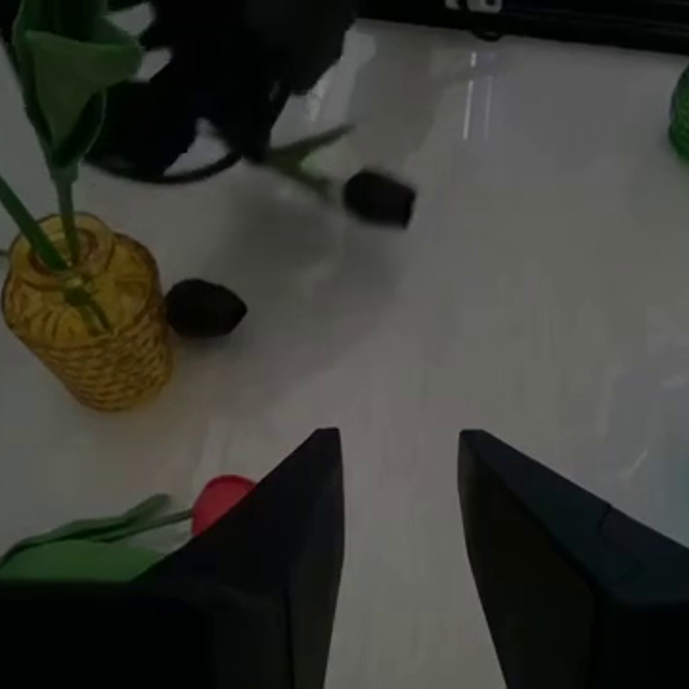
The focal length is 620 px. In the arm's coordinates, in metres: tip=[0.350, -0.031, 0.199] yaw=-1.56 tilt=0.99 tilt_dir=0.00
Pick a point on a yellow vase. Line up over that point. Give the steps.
Yellow vase: pixel (83, 312)
Spot straight below the gripper: (364, 659)
Gap right in the picture ≈ -0.125 m
Gap up in the picture ≈ 0.122 m
Picture right, in the arm's axes = (cos(yaw), sin(yaw)) = (cos(-1.56), sin(-1.56)) = (0.011, -1.000)
Picture up, in the arm's axes = (-sin(yaw), cos(yaw)) = (1.000, 0.011)
Move = gap right × picture right + gap up × picture up = -0.125 × (0.011, -1.000) + 0.122 × (1.000, 0.011) = (0.121, 0.126) m
Goal = tip + move = (0.350, -0.031) + (0.121, 0.126) = (0.471, 0.095) m
Distance to move = √(0.121² + 0.126²) = 0.175 m
Already lined up (within 0.02 m)? 0.175 ≥ 0.02, so no
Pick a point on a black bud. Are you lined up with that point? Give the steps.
Black bud: pixel (207, 309)
Spot straight below the gripper: (364, 659)
Gap right in the picture ≈ -0.084 m
Gap up in the picture ≈ 0.165 m
Picture right, in the arm's axes = (cos(yaw), sin(yaw)) = (cos(-1.56), sin(-1.56)) = (0.011, -1.000)
Picture up, in the arm's axes = (-sin(yaw), cos(yaw)) = (1.000, 0.011)
Move = gap right × picture right + gap up × picture up = -0.084 × (0.011, -1.000) + 0.165 × (1.000, 0.011) = (0.164, 0.086) m
Goal = tip + move = (0.350, -0.031) + (0.164, 0.086) = (0.514, 0.055) m
Distance to move = √(0.164² + 0.086²) = 0.185 m
Lined up (within 0.02 m)? 0.185 ≥ 0.02, so no
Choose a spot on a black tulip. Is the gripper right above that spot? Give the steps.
Black tulip: pixel (381, 198)
Spot straight below the gripper: (364, 659)
Gap right in the picture ≈ 0.013 m
Gap up in the picture ≈ 0.250 m
Picture right, in the arm's axes = (cos(yaw), sin(yaw)) = (cos(-1.56), sin(-1.56)) = (0.011, -1.000)
Picture up, in the arm's axes = (-sin(yaw), cos(yaw)) = (1.000, 0.011)
Move = gap right × picture right + gap up × picture up = 0.013 × (0.011, -1.000) + 0.250 × (1.000, 0.011) = (0.250, -0.010) m
Goal = tip + move = (0.350, -0.031) + (0.250, -0.010) = (0.600, -0.041) m
Distance to move = √(0.250² + (-0.010)²) = 0.250 m
Lined up (within 0.02 m)? 0.250 ≥ 0.02, so no
